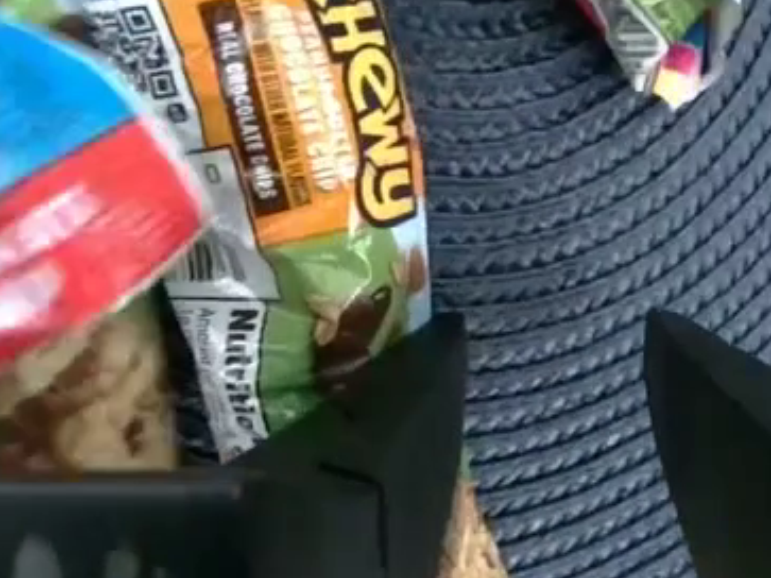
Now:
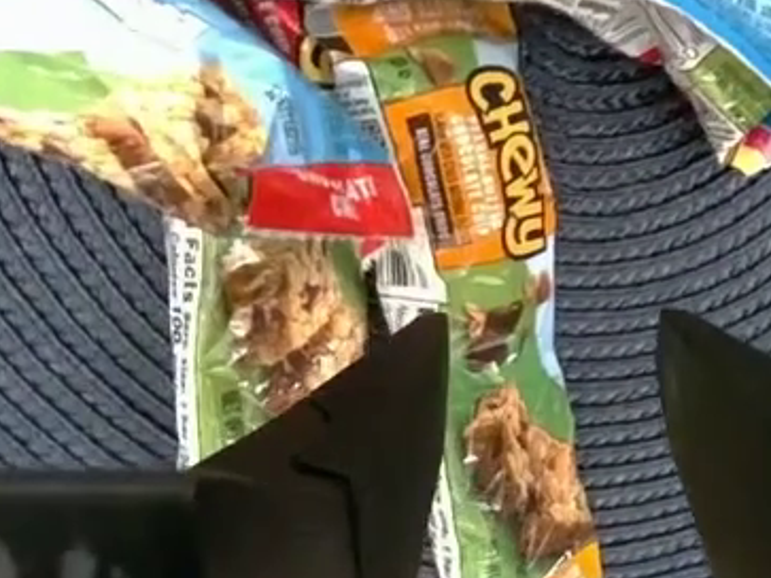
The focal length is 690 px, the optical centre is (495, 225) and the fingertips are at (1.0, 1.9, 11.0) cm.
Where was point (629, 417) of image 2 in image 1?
[543, 442]
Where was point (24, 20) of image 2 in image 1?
out of view
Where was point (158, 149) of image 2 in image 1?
out of view
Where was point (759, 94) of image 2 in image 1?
out of view
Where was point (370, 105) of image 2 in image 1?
out of view
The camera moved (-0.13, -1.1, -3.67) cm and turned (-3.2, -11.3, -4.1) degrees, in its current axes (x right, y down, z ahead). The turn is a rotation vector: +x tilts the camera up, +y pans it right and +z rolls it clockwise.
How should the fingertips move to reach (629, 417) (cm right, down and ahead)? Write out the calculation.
In image 1: (543, 442)
Lens distortion: small
Corrected for the turn = (543, 442) rotated by (3.2, 11.3, 4.1) degrees = (667, 414)
Shift in x = 667 − 629 = 38 px
Pixels from centre = 667 − 495 = 172 px
Depth = (focal length × move right − pixels from centre × move ahead) ÷ shift = (690 × (-0.13) − 172 × (-3.67)) ÷ 38 = (-89.7 − (-631.24)) ÷ 38 = 541.54 ÷ 38 = 14.3 cm
Right of the camera = (x − centre x) × depth ÷ focal length = (629 − 495) × 14.3 ÷ 690 = 2.8 cm
Down from the camera = (y − centre y) × depth ÷ focal length = (417 − 225) × 14.3 ÷ 690 = 4.0 cm
Offset = (right, down, depth) − fingertips = (2.8, 4.0, 14.3) − (1.0, 1.9, 11.0) = (1.8, 2.1, 3.3) cm
Is that point where the fingertips would close? no
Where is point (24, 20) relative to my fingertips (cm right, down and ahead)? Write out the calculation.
In image 1: out of view, so can't triangulate
Depth by eye ≈ 9.2 cm
Right of the camera = (x − centre x) × depth ÷ focal length = (24 − 495) × 9.2 ÷ 690 = -6.3 cm
Down from the camera = (y − centre y) × depth ÷ focal length = (20 − 225) × 9.2 ÷ 690 = -2.7 cm
Offset = (right, down, depth) − fingertips = (-6.3, -2.7, 9.2) − (1.0, 1.9, 11.0) = (-7.3, -4.6, -1.8) cm
Is that point where the fingertips would close? no
